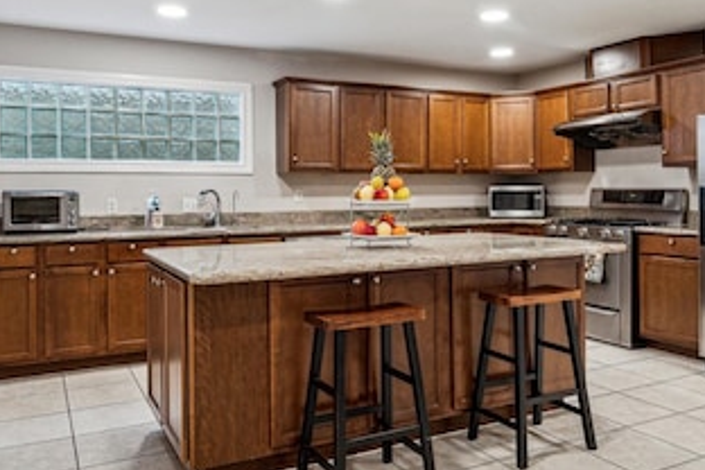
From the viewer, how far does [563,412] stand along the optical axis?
370 centimetres

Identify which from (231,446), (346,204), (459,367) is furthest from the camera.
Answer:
(346,204)

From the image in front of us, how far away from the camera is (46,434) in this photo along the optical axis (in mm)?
3455

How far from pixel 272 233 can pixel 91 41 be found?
2.09 m

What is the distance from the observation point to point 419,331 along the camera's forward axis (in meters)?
3.19

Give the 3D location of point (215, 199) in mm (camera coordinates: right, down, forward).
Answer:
(-1160, -310, 5539)

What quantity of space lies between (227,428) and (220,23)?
3.20 m

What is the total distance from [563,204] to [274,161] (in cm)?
291

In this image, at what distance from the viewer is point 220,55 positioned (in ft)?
18.3

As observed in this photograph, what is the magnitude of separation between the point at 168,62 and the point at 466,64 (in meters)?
2.91

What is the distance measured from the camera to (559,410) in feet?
12.3

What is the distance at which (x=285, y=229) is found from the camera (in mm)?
5438

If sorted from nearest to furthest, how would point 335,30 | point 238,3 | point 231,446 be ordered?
point 231,446 < point 238,3 < point 335,30

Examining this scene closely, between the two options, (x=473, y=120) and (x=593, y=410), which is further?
(x=473, y=120)

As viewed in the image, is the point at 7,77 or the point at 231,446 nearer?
the point at 231,446

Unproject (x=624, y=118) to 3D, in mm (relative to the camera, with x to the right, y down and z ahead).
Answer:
(2226, -960, 5261)

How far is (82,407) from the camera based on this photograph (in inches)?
153

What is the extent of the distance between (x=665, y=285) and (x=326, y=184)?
118 inches

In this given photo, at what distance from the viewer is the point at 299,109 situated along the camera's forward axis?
5641 millimetres

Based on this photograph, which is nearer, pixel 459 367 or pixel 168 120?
pixel 459 367

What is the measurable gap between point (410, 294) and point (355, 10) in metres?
2.36

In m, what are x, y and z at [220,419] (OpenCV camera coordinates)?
(-0.55, 0.76, 2.75)

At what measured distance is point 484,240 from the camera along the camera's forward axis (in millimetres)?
3819
